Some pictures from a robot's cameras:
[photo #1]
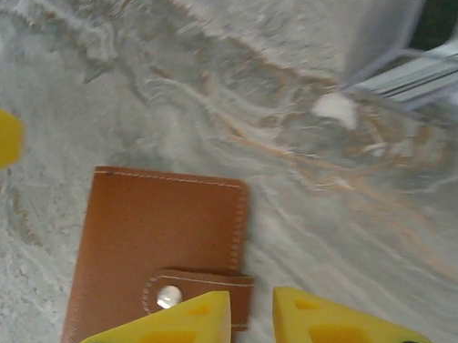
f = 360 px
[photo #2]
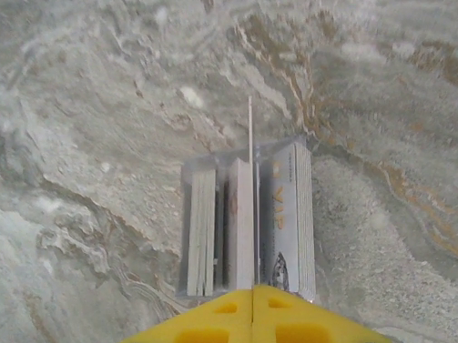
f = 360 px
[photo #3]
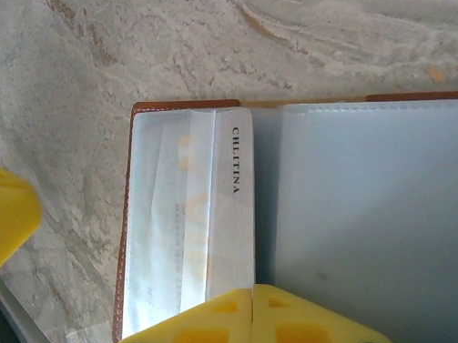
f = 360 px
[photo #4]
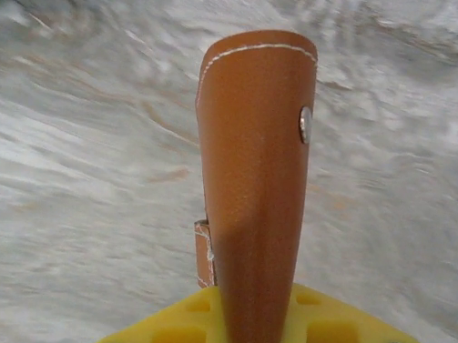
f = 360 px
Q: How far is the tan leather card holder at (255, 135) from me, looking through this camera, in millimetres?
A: About 58 millimetres.
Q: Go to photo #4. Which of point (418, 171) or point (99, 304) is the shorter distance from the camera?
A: Point (99, 304).
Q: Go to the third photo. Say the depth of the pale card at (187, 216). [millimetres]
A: About 111 millimetres.
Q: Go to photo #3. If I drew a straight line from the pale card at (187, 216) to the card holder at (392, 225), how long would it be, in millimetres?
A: About 60 millimetres.
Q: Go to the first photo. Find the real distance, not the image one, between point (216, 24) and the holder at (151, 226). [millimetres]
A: About 113 millimetres.
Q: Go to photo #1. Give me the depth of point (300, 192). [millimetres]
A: About 165 millimetres.
